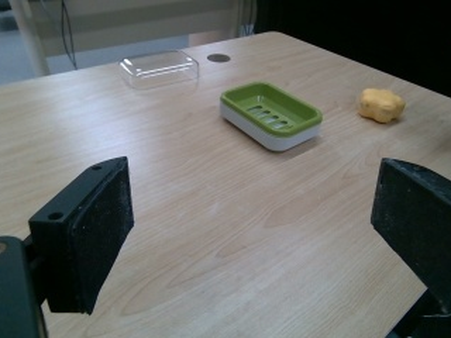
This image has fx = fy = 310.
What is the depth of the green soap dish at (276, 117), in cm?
44.6
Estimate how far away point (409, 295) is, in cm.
25.2
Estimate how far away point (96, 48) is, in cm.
155.9
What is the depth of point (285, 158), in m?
0.39
